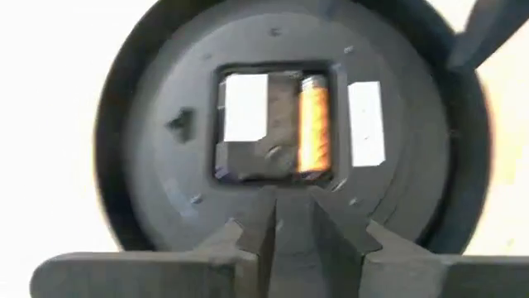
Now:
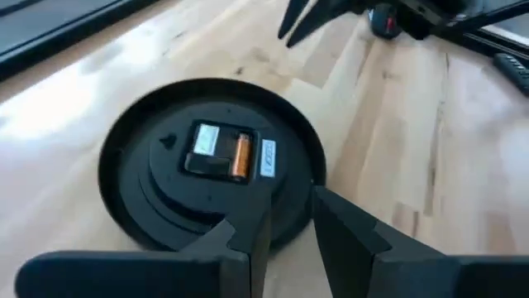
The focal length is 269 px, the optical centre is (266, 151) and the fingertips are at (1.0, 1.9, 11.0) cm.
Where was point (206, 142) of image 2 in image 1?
[245, 113]
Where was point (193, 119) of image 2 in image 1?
[213, 67]
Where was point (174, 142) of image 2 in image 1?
[191, 125]
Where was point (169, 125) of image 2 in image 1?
[174, 91]
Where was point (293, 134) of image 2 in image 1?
[407, 48]
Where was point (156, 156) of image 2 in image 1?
[167, 160]
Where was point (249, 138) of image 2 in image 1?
[322, 85]
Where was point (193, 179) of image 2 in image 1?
[236, 193]
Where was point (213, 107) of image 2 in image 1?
[242, 30]
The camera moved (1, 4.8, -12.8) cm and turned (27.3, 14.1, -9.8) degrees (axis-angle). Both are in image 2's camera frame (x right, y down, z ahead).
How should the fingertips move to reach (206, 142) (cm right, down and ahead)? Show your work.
In image 1: (245, 113)
Lens distortion: small
Corrected for the turn = (245, 113) rotated by (-27.3, -14.1, 9.8) degrees = (168, 237)
Disparity in y = 237 - 142 = 95 px
Pixels from centre = 237 - 151 = 86 px
Depth = (focal length * move down - pixels from centre * move ahead) / disparity = (269 * 4.8 - 86 * (-12.8)) / 95 = (1291.2 - (-1100.8)) / 95 = 2392 / 95 = 25.2 cm
Right of the camera = (x - centre x) * depth / focal length = (206 - 266) * 25.2 / 269 = -5.6 cm
Down from the camera = (y - centre y) * depth / focal length = (142 - 151) * 25.2 / 269 = -0.8 cm
Offset = (right, down, depth) - fingertips = (-5.6, -0.8, 25.2) - (1.0, 1.9, 11.0) = (-6.6, -2.7, 14.2) cm
Between the fingers? no
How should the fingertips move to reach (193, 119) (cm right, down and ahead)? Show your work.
In image 1: (213, 67)
Lens distortion: small
Corrected for the turn = (213, 67) rotated by (-27.3, -14.1, 9.8) degrees = (147, 183)
Disparity in y = 183 - 119 = 64 px
Pixels from centre = 183 - 151 = 32 px
Depth = (focal length * move down - pixels from centre * move ahead) / disparity = (269 * 4.8 - 32 * (-12.8)) / 64 = (1291.2 - (-409.6)) / 64 = 1700.8 / 64 = 26.6 cm
Right of the camera = (x - centre x) * depth / focal length = (193 - 266) * 26.6 / 269 = -7.2 cm
Down from the camera = (y - centre y) * depth / focal length = (119 - 151) * 26.6 / 269 = -3.2 cm
Offset = (right, down, depth) - fingertips = (-7.2, -3.2, 26.6) - (1.0, 1.9, 11.0) = (-8.2, -5.1, 15.6) cm
Between the fingers? no
